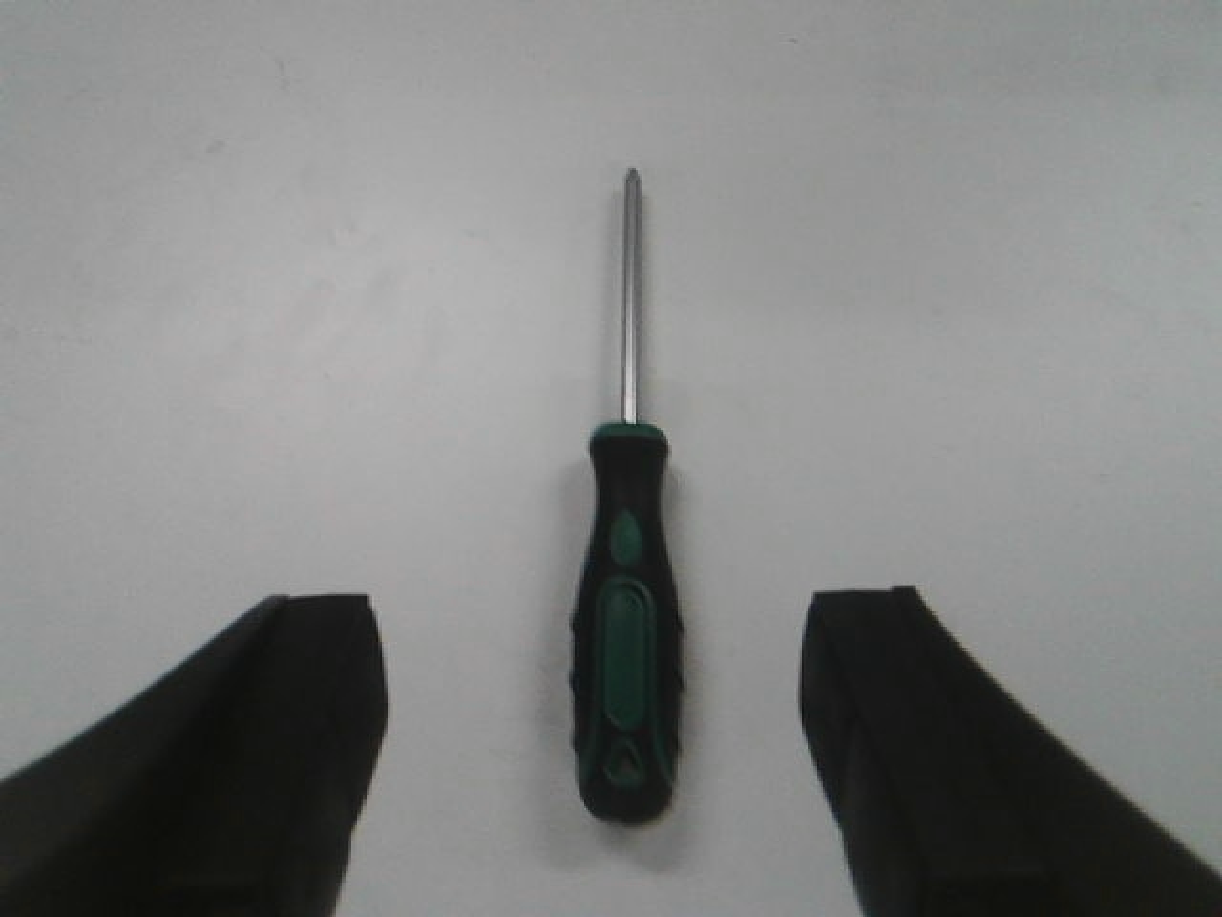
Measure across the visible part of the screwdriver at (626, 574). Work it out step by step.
Physical span ≈ 21.2 cm
Opposite edges: (626, 174), (626, 822)
Span in pixels = 822 - 174 = 648 px
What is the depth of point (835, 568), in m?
0.288
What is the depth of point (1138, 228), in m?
0.324
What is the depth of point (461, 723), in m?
0.277
